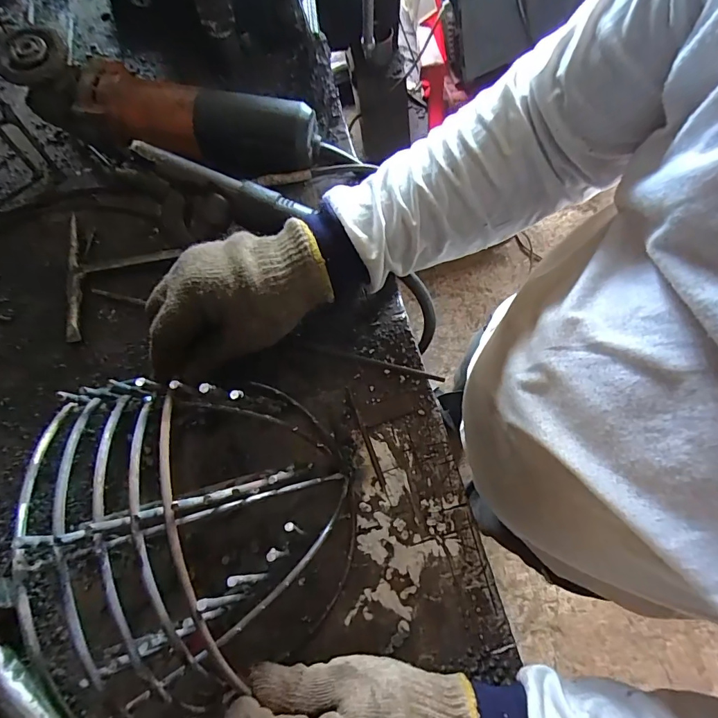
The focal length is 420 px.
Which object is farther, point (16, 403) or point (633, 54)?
point (16, 403)

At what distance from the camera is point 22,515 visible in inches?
9.74

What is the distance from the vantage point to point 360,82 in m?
1.221

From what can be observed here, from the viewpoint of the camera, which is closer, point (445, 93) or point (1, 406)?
point (1, 406)

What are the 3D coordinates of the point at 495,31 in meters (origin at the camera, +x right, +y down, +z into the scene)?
(0.395, -0.944, 1.195)

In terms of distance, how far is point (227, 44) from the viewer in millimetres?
463

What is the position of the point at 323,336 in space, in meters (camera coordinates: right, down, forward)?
(-0.031, -0.021, 0.385)

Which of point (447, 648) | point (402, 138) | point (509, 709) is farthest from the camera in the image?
point (402, 138)

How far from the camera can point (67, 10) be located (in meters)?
0.498

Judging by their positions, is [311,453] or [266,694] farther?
[311,453]

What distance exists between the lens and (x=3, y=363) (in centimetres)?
38.7

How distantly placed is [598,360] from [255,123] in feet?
1.140

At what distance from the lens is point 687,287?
195mm

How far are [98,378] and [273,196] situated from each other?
0.735 ft

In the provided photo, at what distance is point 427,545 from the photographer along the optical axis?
331 mm

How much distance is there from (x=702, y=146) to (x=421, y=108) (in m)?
1.557

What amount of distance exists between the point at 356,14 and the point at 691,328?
138.4 cm

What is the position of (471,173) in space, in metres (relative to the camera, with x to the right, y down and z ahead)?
(0.080, -0.131, 0.295)

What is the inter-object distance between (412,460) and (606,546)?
0.148 metres

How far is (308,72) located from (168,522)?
0.448m

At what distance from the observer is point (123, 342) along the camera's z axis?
39.6 cm

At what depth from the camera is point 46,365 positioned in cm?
38.6

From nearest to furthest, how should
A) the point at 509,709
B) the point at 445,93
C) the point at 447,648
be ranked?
the point at 509,709
the point at 447,648
the point at 445,93
